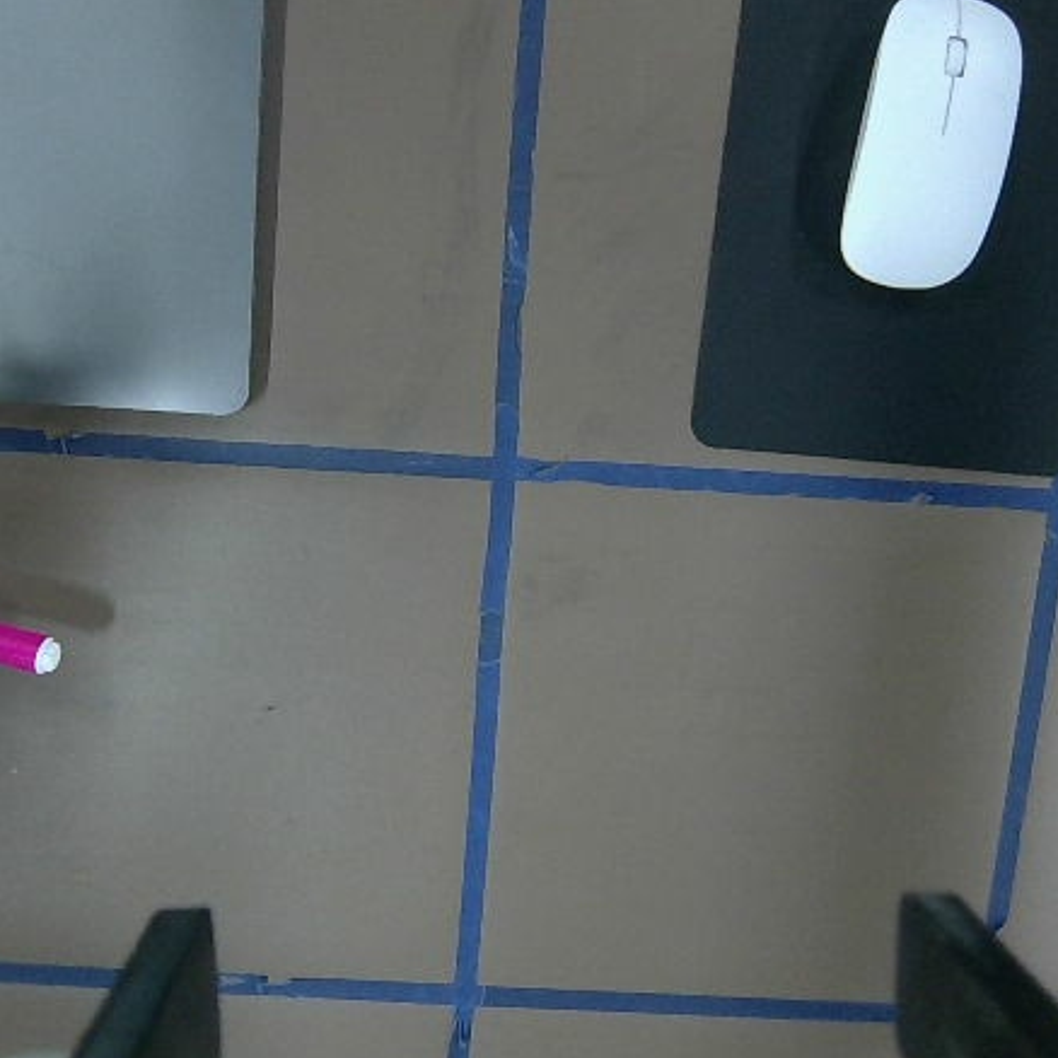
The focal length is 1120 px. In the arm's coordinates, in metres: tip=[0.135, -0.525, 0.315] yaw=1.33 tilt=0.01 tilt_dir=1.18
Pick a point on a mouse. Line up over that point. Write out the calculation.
Mouse: at (940, 105)
Going straight down, the gripper lands at: (488, 587)
Gap right in the image ≈ 0.175 m
Gap up in the image ≈ 0.188 m
Image right, in the arm's axes = (cos(yaw), sin(yaw)) = (cos(1.33), sin(1.33)) = (0.238, 0.971)
Image up, in the arm's axes = (-sin(yaw), cos(yaw)) = (-0.971, 0.238)
Move = gap right × image right + gap up × image up = 0.175 × (0.238, 0.971) + 0.188 × (-0.971, 0.238) = (-0.141, 0.215) m
Target = tip + move = (0.135, -0.525) + (-0.141, 0.215) = (-0.006, -0.310) m
Distance to move = √((-0.141)² + 0.215²) = 0.257 m
Already lined up (within 0.02 m)? 0.257 ≥ 0.02, so no
